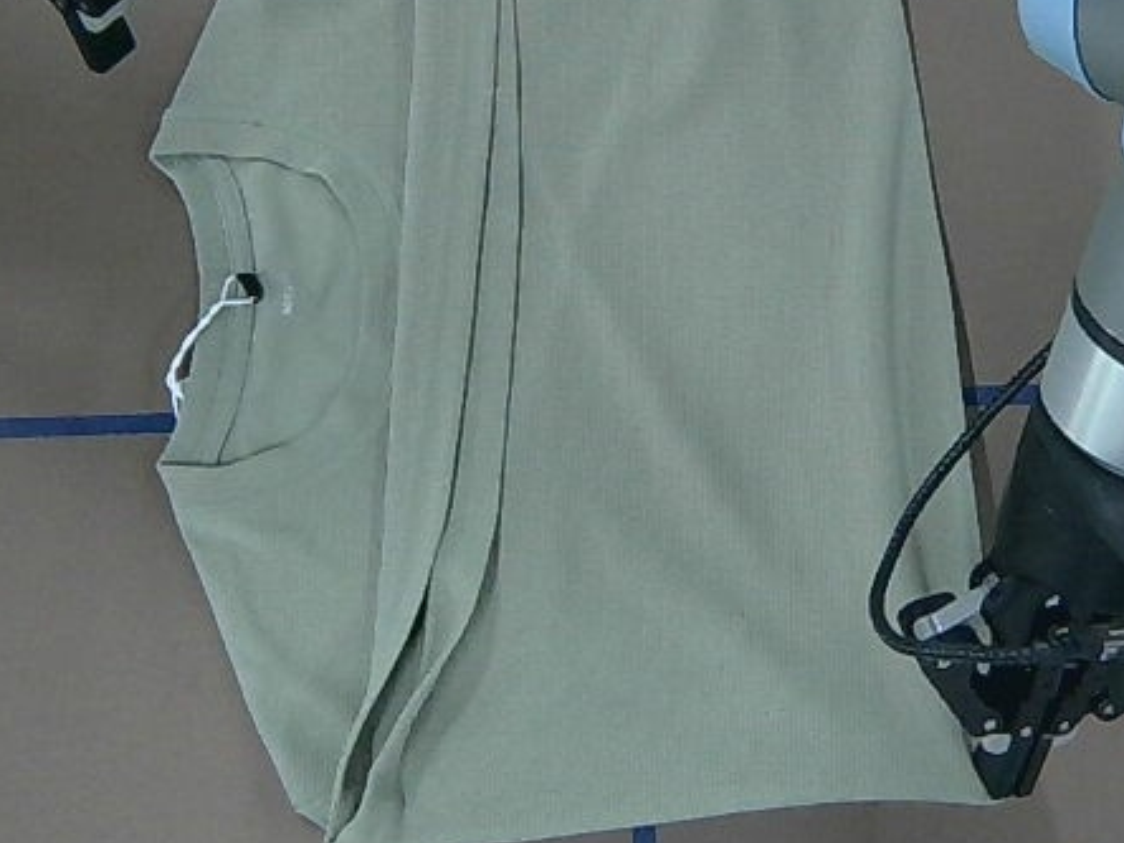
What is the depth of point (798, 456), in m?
0.807
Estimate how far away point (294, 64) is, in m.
0.896
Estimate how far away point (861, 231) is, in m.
0.855
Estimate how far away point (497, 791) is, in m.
0.747
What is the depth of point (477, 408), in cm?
81.9
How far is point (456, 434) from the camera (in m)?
0.812
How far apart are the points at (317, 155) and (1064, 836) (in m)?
0.476
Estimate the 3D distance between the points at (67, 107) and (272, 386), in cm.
19.0
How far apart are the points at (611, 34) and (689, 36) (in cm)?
4.3
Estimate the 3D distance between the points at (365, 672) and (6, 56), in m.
0.372
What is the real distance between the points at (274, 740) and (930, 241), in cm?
37.8
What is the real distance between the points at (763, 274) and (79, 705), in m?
0.363
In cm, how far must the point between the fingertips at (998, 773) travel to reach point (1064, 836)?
8.0
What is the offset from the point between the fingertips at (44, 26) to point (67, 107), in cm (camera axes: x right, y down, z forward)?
-3.5, 3.1, 11.6
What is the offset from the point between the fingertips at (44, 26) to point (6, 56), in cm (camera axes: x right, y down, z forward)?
-7.0, 0.5, 12.5
